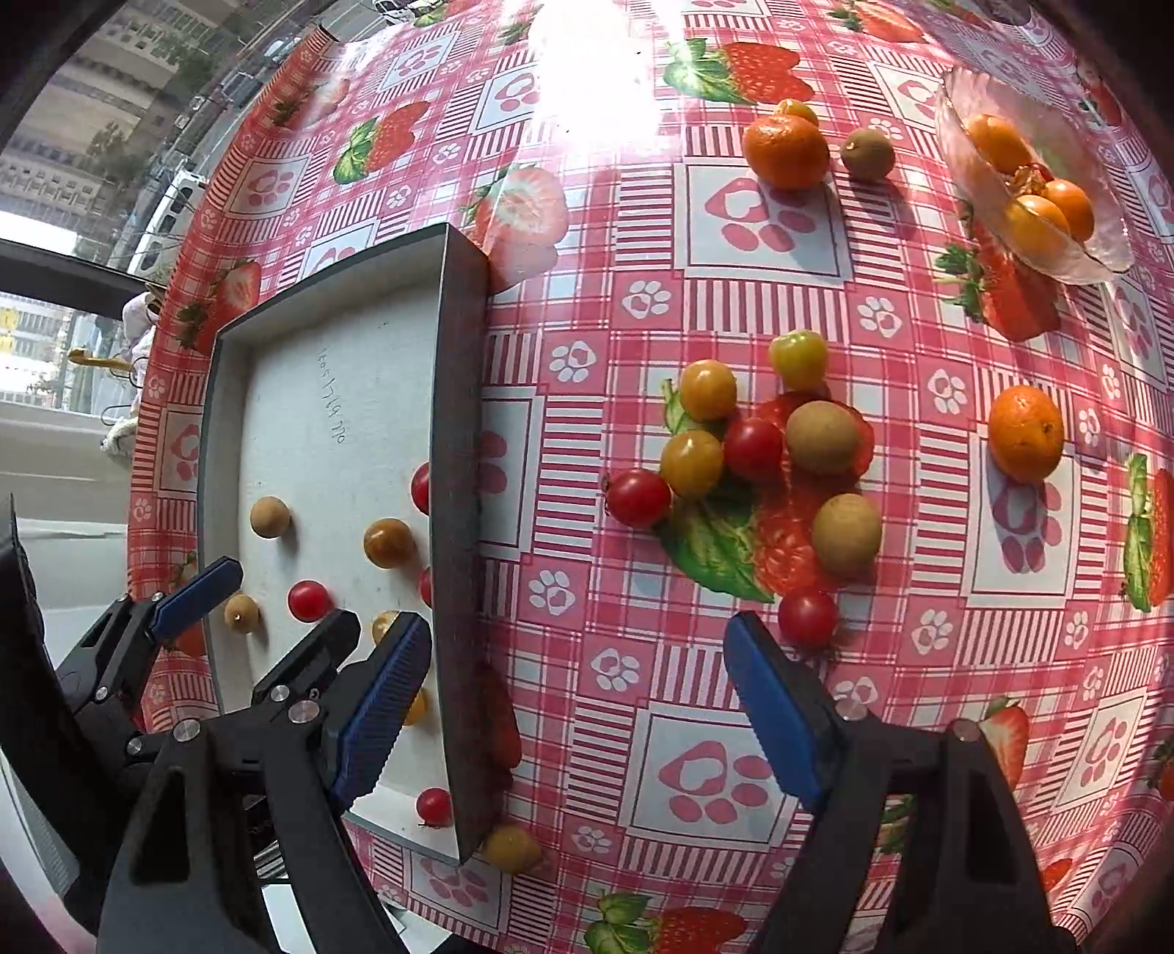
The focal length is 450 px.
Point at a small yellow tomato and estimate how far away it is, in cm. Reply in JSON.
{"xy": [690, 459], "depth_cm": 14.3}
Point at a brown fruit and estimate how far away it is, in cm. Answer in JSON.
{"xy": [389, 544], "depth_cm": 17.9}
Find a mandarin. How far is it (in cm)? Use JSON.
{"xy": [784, 150], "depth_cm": 12.3}
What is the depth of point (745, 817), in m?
0.147
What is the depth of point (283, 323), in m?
0.220
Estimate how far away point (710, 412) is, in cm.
14.7
